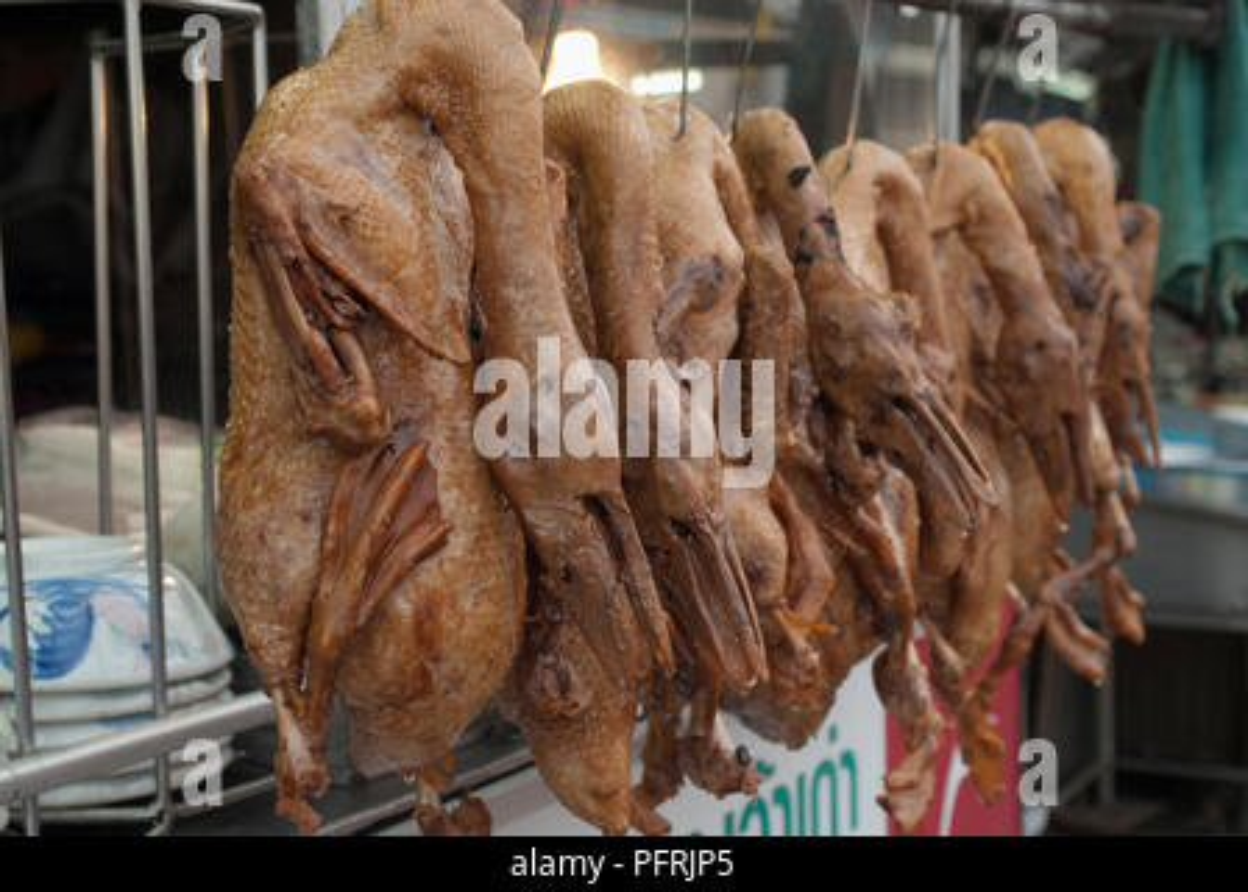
- Roughly how long would you say the hanging roasted duck located at (x=656, y=478) is? Answer in a sentence.
- Based on the photo, the length of the hanging roasted duck located at (x=656, y=478) is estimated at 40.0 cm.
